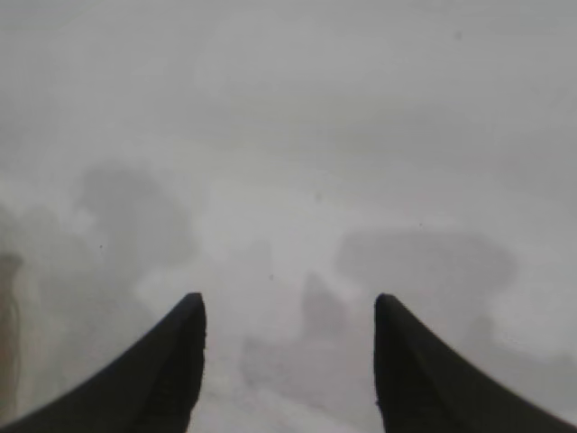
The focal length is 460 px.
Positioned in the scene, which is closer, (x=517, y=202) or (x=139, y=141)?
(x=517, y=202)

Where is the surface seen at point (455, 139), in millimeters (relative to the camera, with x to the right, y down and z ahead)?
(94, -39, 266)

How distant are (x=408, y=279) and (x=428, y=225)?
0.03 metres

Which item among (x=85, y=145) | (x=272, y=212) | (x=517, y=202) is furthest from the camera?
(x=85, y=145)

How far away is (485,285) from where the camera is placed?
0.25 m

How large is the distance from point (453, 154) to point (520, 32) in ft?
0.27

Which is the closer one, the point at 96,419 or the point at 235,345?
the point at 96,419

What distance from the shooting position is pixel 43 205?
1.106ft

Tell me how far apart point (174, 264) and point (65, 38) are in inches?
8.37

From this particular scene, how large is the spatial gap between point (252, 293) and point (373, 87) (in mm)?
147

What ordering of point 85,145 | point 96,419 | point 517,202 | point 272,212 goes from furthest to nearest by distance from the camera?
point 85,145 → point 272,212 → point 517,202 → point 96,419

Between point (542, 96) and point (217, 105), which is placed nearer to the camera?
point (542, 96)

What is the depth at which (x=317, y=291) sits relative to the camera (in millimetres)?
269

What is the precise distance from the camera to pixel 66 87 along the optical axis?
35.7cm

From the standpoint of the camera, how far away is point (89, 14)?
369 millimetres

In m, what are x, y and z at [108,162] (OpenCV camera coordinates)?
(-0.130, -0.031, 0.330)

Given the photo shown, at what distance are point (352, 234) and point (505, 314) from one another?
90 mm

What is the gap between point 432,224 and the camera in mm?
260

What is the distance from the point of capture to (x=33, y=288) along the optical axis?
32.3cm

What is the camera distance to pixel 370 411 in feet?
0.81

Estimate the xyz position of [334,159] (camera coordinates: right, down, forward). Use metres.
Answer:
(0.026, -0.029, 0.284)

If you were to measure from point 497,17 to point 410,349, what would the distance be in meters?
0.25

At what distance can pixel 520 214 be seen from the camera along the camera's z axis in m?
0.25
